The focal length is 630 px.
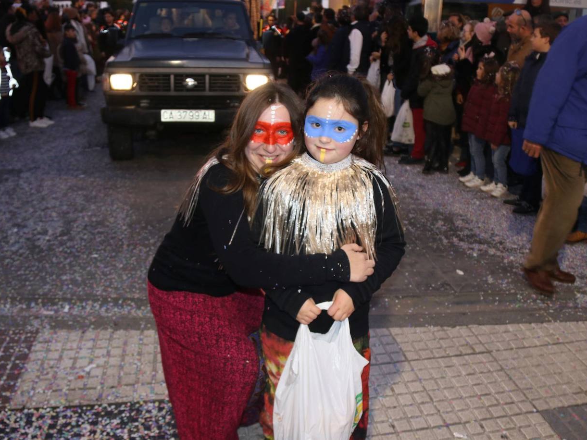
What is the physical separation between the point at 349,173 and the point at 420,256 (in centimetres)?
319

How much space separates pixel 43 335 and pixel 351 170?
8.36 ft

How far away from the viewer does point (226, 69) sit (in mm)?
7565

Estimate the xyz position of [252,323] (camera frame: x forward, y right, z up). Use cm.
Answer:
(280, -18, -46)

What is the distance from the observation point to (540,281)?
4.64 m

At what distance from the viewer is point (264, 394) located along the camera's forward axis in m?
2.63

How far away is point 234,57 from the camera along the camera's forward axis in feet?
25.3

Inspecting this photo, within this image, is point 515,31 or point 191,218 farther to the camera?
point 515,31

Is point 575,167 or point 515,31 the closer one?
point 575,167

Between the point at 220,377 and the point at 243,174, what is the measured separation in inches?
31.4

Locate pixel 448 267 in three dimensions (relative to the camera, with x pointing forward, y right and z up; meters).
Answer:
(5.09, 1.26, -0.39)

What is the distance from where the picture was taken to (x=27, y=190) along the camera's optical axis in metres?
6.79

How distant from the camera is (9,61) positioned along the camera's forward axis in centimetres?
1007

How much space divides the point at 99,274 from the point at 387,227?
3096 millimetres

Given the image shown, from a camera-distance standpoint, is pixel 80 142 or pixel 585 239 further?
pixel 80 142

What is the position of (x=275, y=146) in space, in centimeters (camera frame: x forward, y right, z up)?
(239, -7, 28)

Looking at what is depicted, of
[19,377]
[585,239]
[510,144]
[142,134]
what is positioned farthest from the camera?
[142,134]

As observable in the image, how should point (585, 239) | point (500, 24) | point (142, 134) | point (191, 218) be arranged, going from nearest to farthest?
point (191, 218) < point (585, 239) < point (500, 24) < point (142, 134)

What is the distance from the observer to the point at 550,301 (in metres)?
4.52

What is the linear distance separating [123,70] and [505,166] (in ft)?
15.0

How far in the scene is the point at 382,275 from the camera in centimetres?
229

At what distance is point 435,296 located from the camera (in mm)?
4589

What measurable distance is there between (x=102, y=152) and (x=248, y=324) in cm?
654
